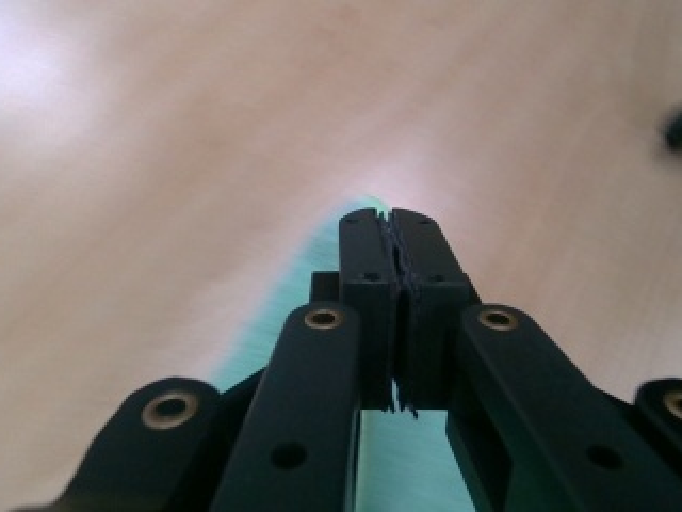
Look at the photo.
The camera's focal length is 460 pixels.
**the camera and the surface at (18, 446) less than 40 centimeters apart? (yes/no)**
yes

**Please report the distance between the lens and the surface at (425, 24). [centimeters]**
28.1 centimeters

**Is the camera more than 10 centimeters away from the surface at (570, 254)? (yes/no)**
yes

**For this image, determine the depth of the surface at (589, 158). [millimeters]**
240 millimeters

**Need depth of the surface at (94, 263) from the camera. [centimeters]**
20.9 centimeters

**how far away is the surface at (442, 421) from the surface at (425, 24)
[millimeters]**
230 millimeters

